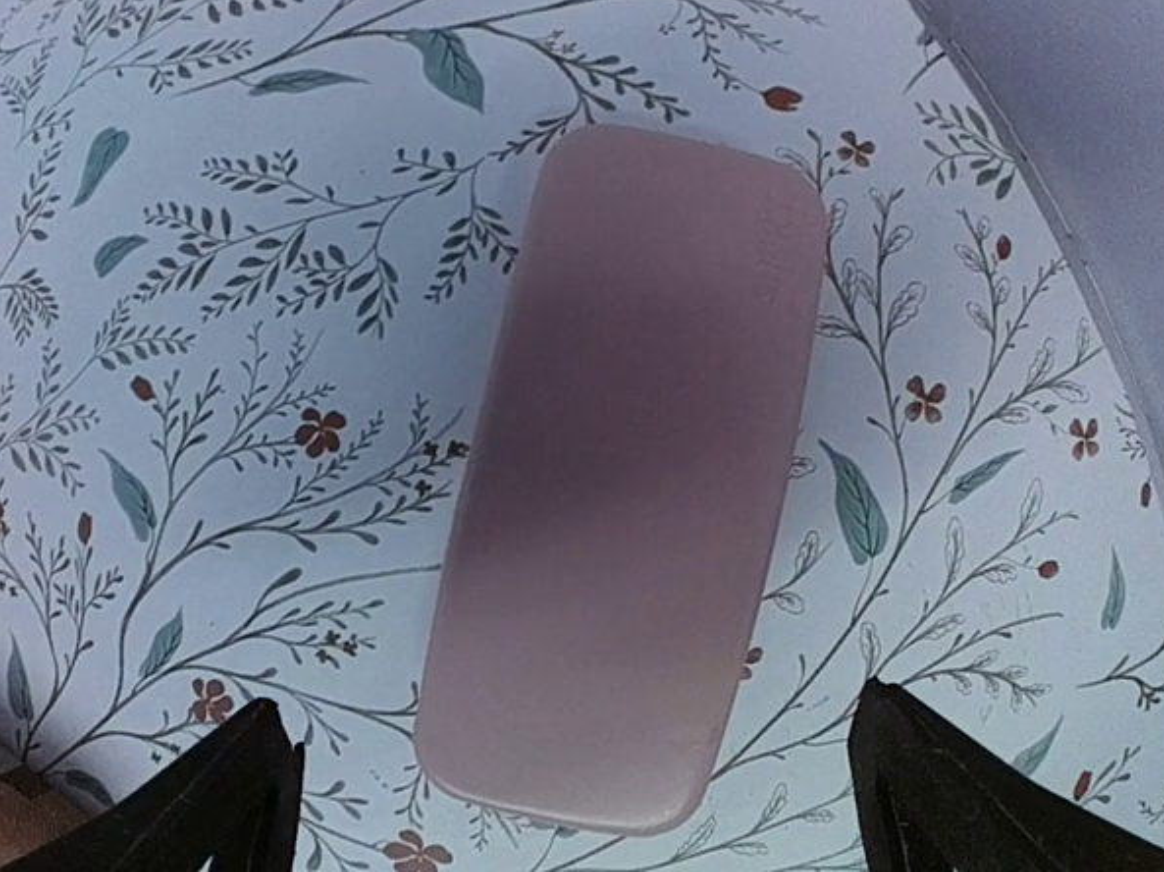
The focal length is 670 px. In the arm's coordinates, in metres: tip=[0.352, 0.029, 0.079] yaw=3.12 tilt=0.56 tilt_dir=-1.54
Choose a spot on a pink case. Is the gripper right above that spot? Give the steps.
Pink case: at (605, 576)
Going straight down, the gripper lands at: (580, 665)
Error right in the picture ≈ 0.006 m
Error up in the picture ≈ 0.019 m
Picture right, in the arm's axes = (cos(yaw), sin(yaw)) = (cos(3.12), sin(3.12)) = (-1.000, 0.022)
Picture up, in the arm's axes = (-sin(yaw), cos(yaw)) = (-0.022, -1.000)
Move = error right · picture right + error up · picture up = 0.006 · (-1.000, 0.022) + 0.019 · (-0.022, -1.000) = (-0.006, -0.019) m
New position = tip + move = (0.352, 0.029) + (-0.006, -0.019) = (0.346, 0.010) m
Length of the move = √((-0.006)² + (-0.019)²) = 0.01992 m
Lined up (within 0.02 m)? 0.01992 < 0.02, so yes
